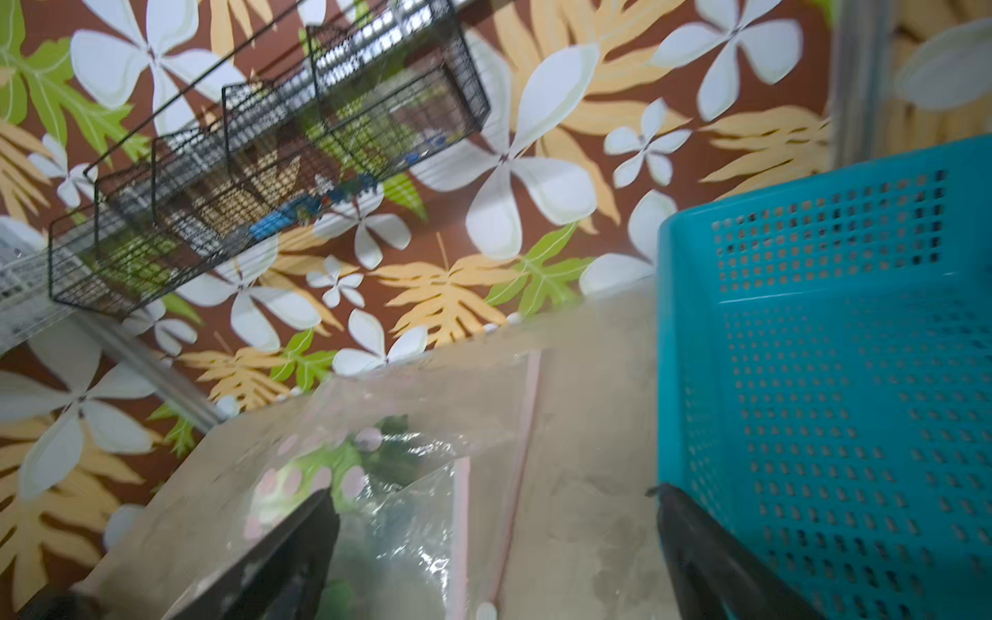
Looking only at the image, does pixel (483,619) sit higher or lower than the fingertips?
In the image, pixel (483,619) appears lower than the fingertips.
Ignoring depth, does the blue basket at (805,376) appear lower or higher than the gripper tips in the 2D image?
In the 2D image, the blue basket at (805,376) appears higher than the gripper tips.
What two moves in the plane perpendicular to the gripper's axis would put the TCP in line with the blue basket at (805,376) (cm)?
You'd move 26.1cm right and 9.1cm down.
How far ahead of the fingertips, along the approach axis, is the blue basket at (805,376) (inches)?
Still 7.0in.
